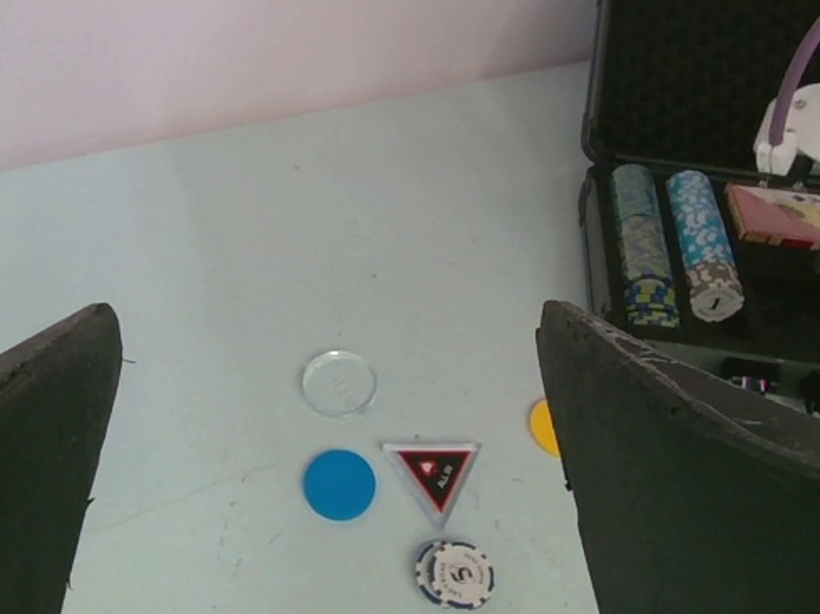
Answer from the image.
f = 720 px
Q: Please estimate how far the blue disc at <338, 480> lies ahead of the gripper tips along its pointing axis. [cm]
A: 10.5 cm
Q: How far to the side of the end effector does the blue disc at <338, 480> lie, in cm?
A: right 0.4 cm
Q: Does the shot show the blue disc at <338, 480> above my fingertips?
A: no
